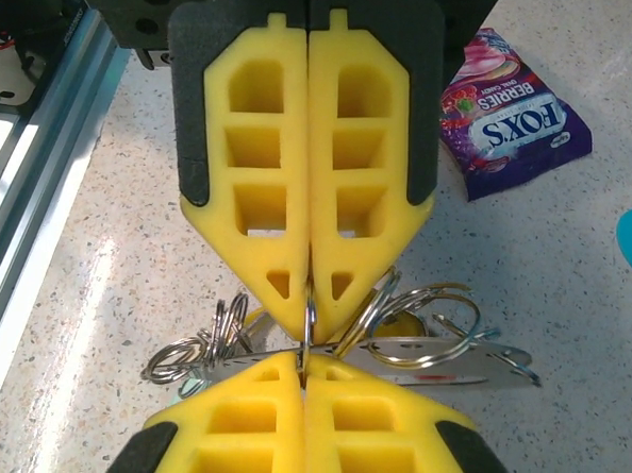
* **jaw tips to the purple snack wrapper forward along the gripper's pointing direction (m):** 0.263
